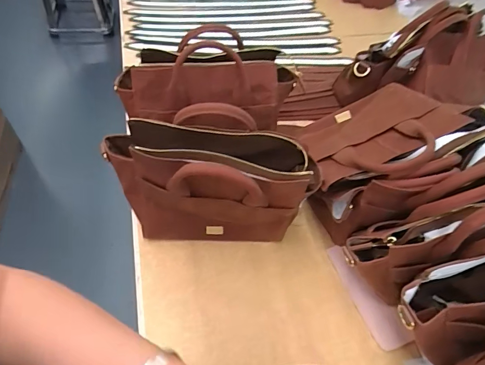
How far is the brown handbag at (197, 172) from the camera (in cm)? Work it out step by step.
Edges: (105, 159), (316, 163)
True span ≈ 31.5 cm
Span in the image = √((316 - 105)² + (163 - 159)²) = 211 px
Focal length ≈ 360 px
Distance = focal length · true span / span in the image = 360 · 31.5 / 211 = 53.7 cm
